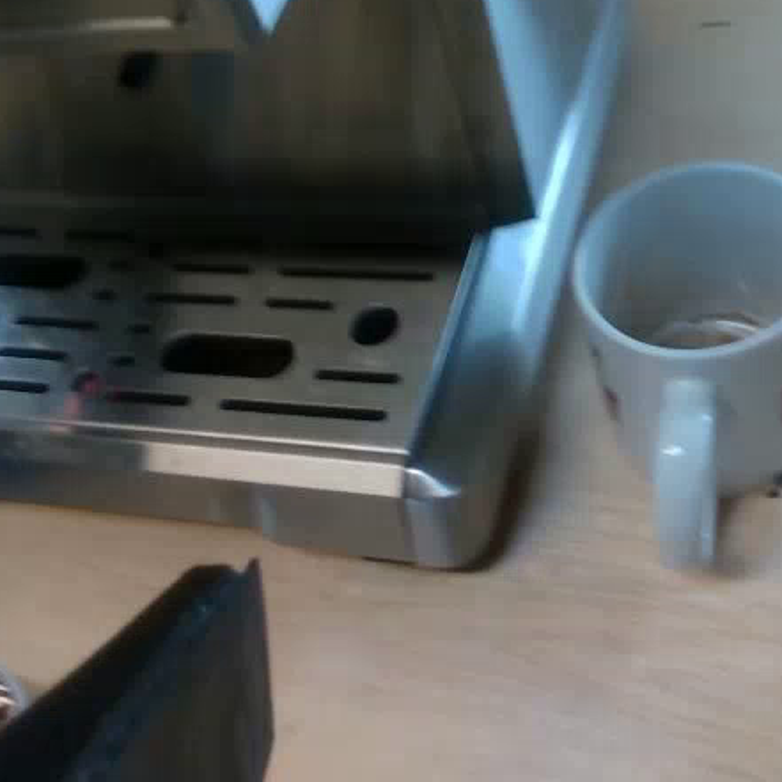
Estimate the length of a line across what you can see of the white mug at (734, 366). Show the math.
Actual span ~ 11.9 cm
Endpoints: (678, 166), (767, 484)
Span in the image = sqrt((767 - 678)**2 + (484 - 166)**2) = 330 px
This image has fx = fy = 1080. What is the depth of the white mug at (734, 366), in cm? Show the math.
Distance = focal length * actual span / span in the image = 1080 * 11.9 / 330 = 38.9 cm
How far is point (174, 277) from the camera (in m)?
0.443
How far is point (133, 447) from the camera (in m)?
0.400
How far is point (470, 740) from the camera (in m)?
0.369
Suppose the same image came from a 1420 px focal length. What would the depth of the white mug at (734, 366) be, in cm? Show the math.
Distance = focal length * actual span / span in the image = 1420 * 11.9 / 330 = 51.2 cm
